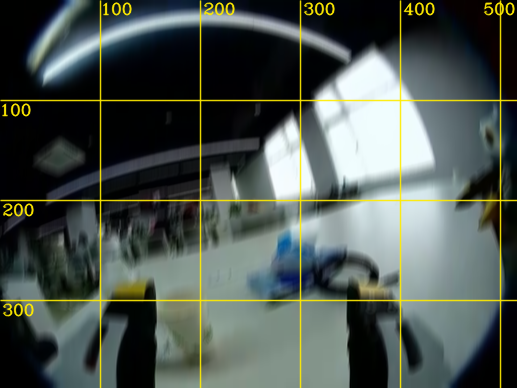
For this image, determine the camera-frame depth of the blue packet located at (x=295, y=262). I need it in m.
0.34 metres
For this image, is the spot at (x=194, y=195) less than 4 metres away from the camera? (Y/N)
N
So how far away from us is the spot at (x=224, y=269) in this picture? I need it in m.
0.51 metres
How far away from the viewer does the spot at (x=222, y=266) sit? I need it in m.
0.55 metres
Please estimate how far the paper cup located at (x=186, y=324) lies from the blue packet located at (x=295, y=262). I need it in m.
0.25 metres
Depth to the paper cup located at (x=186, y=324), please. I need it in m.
0.14 metres
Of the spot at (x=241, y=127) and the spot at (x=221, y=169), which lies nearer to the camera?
The spot at (x=241, y=127)
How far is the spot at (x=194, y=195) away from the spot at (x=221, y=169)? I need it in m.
1.28 metres
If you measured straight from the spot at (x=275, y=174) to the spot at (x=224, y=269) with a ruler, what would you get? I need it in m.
4.58 metres
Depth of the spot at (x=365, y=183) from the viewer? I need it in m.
2.27 metres
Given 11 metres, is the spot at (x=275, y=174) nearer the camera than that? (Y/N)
Y
